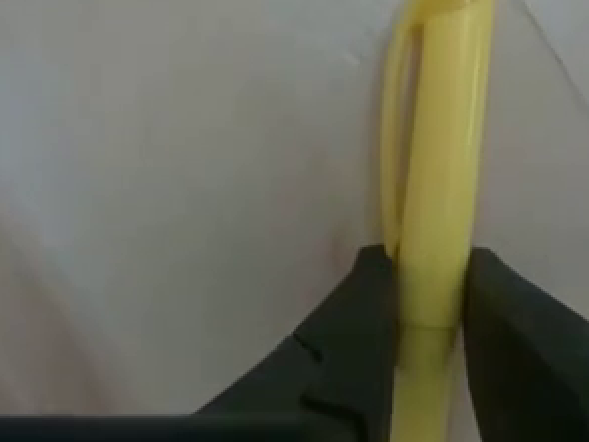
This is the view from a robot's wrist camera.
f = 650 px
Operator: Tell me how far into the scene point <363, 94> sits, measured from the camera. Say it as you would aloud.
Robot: Nine centimetres.
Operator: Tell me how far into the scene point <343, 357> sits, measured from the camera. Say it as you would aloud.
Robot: Seven centimetres.
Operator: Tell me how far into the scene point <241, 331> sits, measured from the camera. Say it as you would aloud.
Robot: Ten centimetres.
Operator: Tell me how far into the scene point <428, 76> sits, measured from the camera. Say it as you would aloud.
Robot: Nine centimetres.
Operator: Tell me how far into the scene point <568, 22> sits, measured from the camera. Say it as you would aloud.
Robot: Nine centimetres.
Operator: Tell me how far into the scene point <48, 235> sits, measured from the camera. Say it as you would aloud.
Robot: Nine centimetres.
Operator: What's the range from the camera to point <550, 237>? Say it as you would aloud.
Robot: Nine centimetres.
